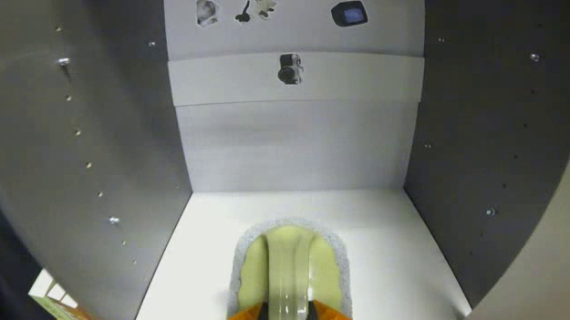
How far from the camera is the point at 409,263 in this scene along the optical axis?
306mm

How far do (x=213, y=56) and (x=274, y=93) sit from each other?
10.0 centimetres

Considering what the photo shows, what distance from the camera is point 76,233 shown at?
7.36 inches

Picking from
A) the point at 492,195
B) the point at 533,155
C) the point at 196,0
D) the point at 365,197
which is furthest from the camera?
the point at 365,197

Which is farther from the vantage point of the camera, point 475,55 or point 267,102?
point 267,102

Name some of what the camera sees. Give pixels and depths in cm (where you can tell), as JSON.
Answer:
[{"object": "pale back wall", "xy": [292, 140], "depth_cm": 42.3}, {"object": "small box", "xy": [59, 300]}, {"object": "open cabinet", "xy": [109, 113], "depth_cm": 24.6}, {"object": "white floor shelf", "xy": [401, 250], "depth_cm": 32.8}]

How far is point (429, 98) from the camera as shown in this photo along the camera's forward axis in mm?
354

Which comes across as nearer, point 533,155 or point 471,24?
point 533,155

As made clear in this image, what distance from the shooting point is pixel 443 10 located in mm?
272

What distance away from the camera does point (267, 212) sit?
41.1 cm

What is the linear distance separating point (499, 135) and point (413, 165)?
0.202 metres

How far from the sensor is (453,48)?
0.894 ft

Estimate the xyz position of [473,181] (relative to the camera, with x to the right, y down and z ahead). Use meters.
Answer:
(0.192, 0.022, 0.260)

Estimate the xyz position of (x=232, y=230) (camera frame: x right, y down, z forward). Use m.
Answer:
(-0.070, 0.106, 0.380)

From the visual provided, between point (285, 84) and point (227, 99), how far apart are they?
0.081 m

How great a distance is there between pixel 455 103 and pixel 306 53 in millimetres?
196

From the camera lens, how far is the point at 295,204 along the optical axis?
0.428 m

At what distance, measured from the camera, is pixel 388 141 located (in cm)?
41.7
